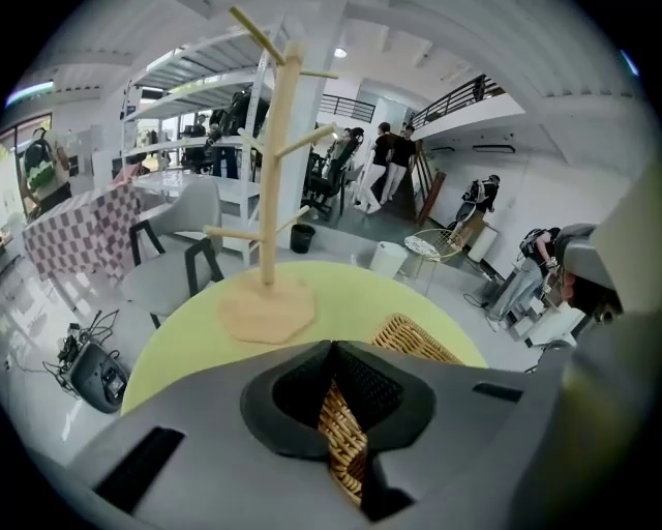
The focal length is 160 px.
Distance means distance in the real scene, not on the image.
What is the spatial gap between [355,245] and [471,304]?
1.779 m

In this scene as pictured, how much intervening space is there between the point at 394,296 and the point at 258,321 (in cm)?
29.0

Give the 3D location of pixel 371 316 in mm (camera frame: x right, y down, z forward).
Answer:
(77, 100, 284)

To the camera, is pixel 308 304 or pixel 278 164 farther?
pixel 308 304

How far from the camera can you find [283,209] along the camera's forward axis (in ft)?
4.741

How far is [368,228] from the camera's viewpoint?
2020mm

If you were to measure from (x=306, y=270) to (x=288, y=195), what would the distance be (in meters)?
1.263

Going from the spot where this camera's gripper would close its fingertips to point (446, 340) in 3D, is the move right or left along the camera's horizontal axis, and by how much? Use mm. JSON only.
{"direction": "right", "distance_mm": 235}

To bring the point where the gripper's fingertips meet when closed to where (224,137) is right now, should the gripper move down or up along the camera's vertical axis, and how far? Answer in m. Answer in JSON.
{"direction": "up", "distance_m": 0.876}

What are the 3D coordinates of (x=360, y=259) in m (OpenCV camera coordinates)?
(0.345, -0.055, 1.844)

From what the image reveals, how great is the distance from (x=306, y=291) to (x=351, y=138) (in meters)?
1.784

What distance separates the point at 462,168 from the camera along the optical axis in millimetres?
3028

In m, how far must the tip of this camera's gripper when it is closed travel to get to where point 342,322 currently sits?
0.154

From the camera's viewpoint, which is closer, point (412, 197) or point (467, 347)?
point (467, 347)

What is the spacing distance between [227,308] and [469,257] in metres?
3.563

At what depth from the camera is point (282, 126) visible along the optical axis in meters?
0.121

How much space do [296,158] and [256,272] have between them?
1289 millimetres

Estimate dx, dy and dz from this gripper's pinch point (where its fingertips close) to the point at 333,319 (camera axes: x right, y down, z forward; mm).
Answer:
(-5, 41, 146)

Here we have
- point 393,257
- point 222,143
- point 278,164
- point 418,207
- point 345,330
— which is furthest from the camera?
point 418,207

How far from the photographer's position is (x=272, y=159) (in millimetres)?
134

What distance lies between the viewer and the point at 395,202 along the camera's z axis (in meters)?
3.481

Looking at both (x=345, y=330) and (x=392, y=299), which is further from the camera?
(x=392, y=299)

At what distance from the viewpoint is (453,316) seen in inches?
55.60

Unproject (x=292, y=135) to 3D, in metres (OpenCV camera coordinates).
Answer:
(-0.328, -1.076, 1.065)

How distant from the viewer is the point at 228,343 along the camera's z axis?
177 millimetres

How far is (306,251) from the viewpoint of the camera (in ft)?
5.598

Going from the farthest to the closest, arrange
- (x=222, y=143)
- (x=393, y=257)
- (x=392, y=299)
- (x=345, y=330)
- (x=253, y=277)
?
(x=393, y=257) > (x=222, y=143) > (x=392, y=299) > (x=253, y=277) > (x=345, y=330)
